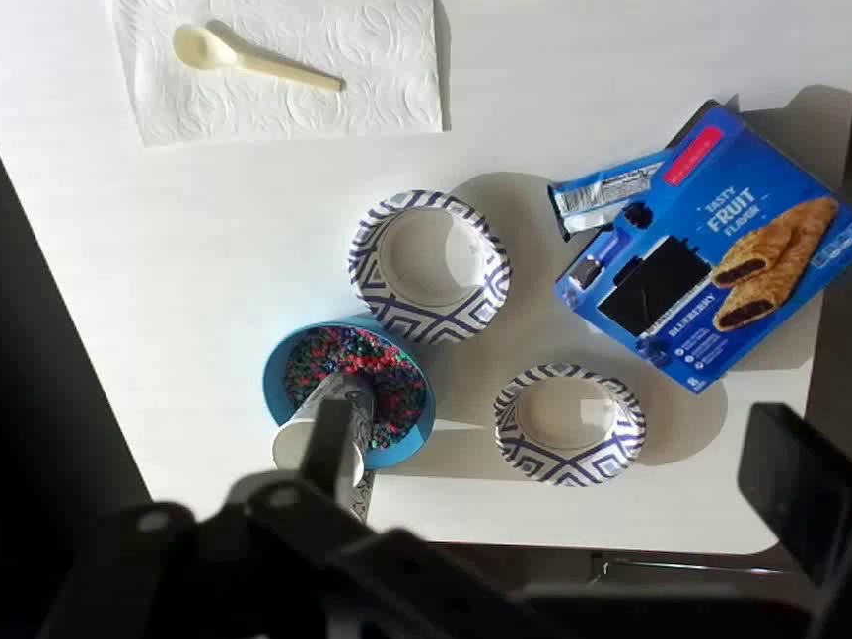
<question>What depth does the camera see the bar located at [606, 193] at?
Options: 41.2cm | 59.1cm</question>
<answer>59.1cm</answer>
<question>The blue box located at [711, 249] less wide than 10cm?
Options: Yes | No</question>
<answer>No</answer>
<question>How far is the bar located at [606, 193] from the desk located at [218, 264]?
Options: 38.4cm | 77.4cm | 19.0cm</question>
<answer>38.4cm</answer>
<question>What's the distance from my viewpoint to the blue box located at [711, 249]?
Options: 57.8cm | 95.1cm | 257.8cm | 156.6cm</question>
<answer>57.8cm</answer>
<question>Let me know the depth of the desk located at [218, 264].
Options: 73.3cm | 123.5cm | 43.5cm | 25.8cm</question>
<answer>73.3cm</answer>
